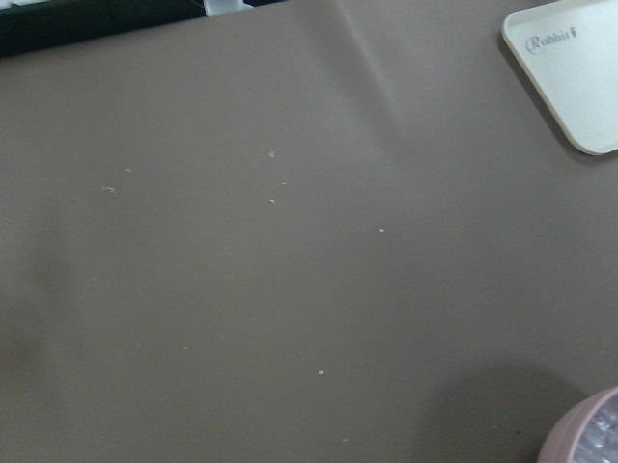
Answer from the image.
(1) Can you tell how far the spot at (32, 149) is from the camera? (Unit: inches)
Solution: 16 inches
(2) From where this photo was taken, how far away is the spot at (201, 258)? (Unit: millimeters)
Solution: 408 millimeters
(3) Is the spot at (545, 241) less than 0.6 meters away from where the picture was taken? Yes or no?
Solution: yes
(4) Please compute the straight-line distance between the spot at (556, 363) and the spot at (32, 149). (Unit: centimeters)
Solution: 54 centimeters
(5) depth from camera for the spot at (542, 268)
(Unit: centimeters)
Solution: 47 centimeters
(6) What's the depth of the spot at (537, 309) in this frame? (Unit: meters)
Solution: 0.45 meters
